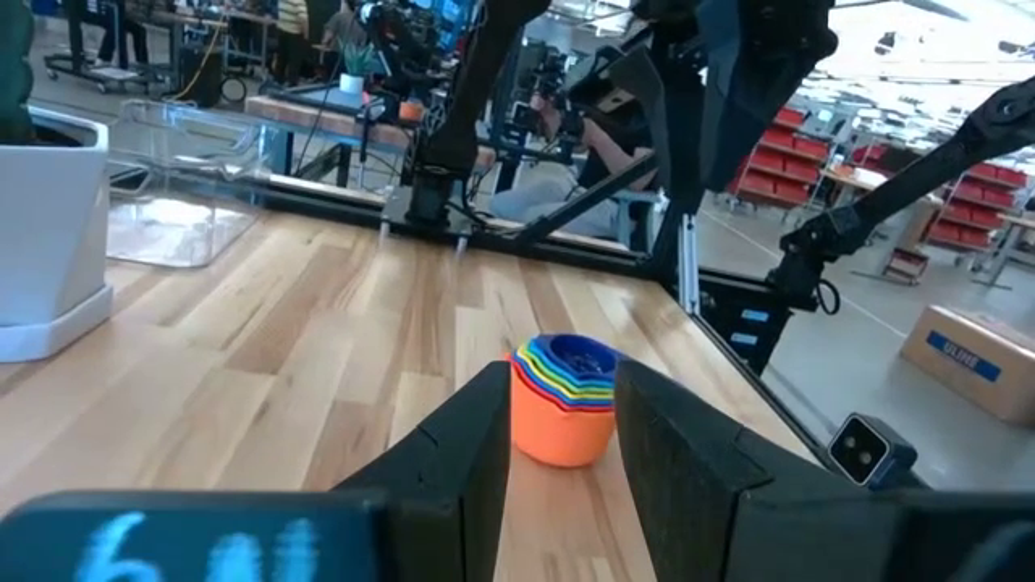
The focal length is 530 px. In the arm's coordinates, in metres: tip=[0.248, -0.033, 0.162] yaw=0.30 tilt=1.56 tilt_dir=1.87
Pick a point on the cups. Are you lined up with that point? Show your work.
Cups: pixel (561, 398)
Spot straight below the gripper: below the image
Error right in the image ≈ 0.042 m
Error up in the image ≈ 0.195 m
Image right, in the arm's axes = (cos(yaw), sin(yaw)) = (cos(0.30), sin(0.30)) = (0.955, 0.296)
Image up, in the arm's axes = (-sin(yaw), cos(yaw)) = (-0.296, 0.955)
Move = error right × image right + error up × image up = 0.042 × (0.955, 0.296) + 0.195 × (-0.296, 0.955) = (-0.018, 0.199) m
Goal = tip + move = (0.248, -0.033) + (-0.018, 0.199) = (0.230, 0.166) m
Length of the move = √((-0.018)² + 0.199²) = 0.200 m
Lined up (within 0.02 m)? 0.200 ≥ 0.02, so no
